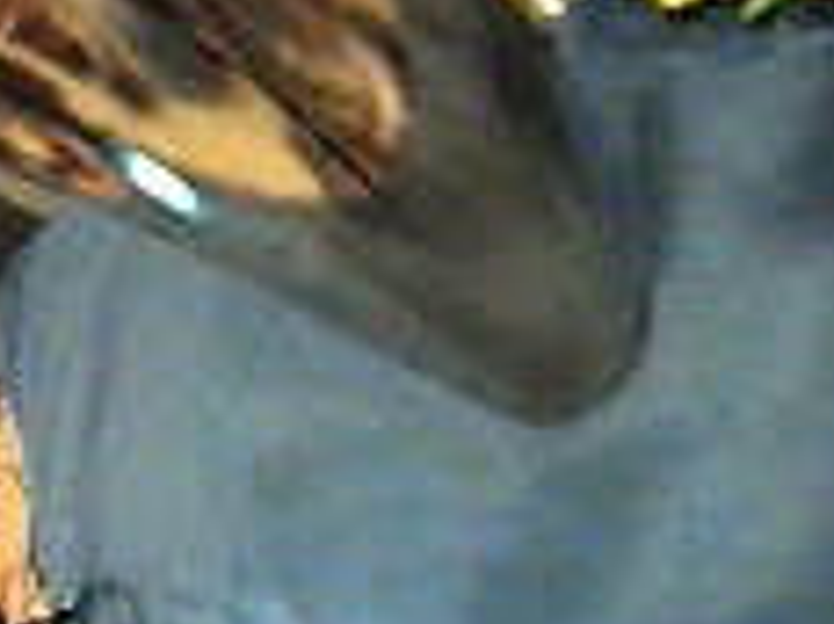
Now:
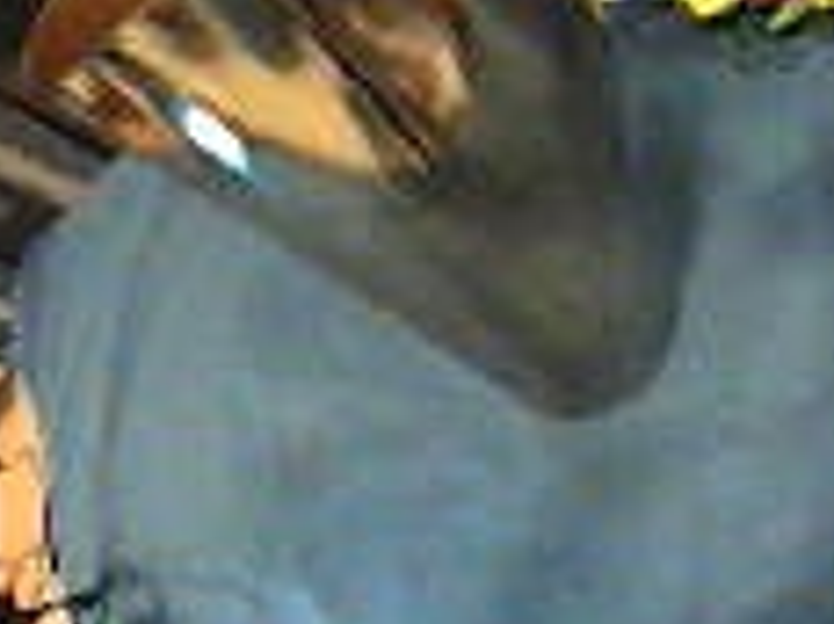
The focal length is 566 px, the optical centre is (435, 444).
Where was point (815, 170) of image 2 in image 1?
[792, 165]
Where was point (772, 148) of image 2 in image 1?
[745, 143]
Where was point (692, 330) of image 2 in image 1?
[668, 332]
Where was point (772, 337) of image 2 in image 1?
[750, 338]
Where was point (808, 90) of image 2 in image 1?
[782, 80]
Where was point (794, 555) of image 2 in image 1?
[777, 560]
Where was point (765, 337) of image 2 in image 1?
[743, 338]
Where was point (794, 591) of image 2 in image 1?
[778, 597]
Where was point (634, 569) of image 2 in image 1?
[614, 579]
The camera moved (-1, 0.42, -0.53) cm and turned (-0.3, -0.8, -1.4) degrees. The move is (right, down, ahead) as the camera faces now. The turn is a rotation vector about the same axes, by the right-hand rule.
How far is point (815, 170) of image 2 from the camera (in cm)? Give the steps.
In image 1: (792, 165)
Lens distortion: too large to triangulate
Estimated depth ~ 26.4 cm
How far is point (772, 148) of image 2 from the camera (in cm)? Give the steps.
In image 1: (745, 143)
Lens distortion: too large to triangulate
Estimated depth ~ 27.5 cm
